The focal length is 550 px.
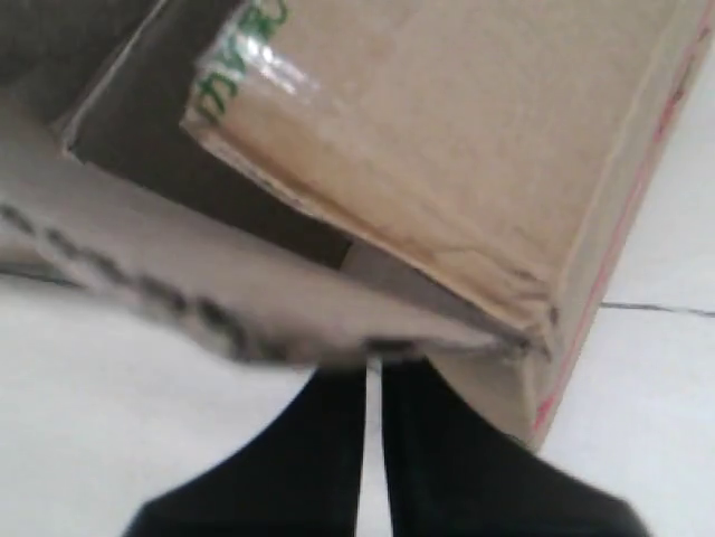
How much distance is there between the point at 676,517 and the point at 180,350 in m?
0.27

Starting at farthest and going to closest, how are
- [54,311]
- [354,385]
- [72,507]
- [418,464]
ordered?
1. [54,311]
2. [72,507]
3. [354,385]
4. [418,464]

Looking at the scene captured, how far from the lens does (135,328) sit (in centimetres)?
34.4

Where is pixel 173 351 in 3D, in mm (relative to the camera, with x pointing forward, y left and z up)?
(332, 109, -63)

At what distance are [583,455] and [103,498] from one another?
253mm

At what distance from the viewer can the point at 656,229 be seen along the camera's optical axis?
29.1 cm

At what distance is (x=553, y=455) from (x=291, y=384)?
13.8cm

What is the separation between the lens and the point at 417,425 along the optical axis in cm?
7.9

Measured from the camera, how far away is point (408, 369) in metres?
0.10

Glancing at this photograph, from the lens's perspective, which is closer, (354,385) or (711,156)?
(354,385)

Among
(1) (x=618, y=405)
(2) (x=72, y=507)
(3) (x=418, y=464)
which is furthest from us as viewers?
(2) (x=72, y=507)

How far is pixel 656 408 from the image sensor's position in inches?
10.20

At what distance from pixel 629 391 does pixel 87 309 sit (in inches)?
12.57

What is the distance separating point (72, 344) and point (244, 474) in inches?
13.19

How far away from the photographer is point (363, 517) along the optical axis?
0.884 ft

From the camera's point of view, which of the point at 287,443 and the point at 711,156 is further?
the point at 711,156

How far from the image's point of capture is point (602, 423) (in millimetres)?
262

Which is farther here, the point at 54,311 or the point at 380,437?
the point at 54,311

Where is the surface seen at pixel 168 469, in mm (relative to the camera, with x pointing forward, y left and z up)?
(304, 103, -122)

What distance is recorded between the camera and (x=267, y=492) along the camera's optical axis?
5.8 cm

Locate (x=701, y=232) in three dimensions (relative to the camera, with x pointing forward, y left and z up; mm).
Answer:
(286, -177, 7)

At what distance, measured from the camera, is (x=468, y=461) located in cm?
6.8
